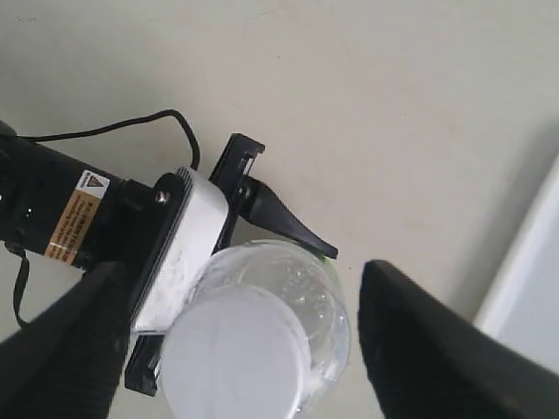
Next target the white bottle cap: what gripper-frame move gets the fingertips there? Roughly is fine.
Left 0.00m / down 0.02m / forward 0.00m.
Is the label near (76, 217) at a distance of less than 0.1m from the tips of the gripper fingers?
Nope.
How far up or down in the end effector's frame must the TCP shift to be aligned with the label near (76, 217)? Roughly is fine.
Down 0.05m.
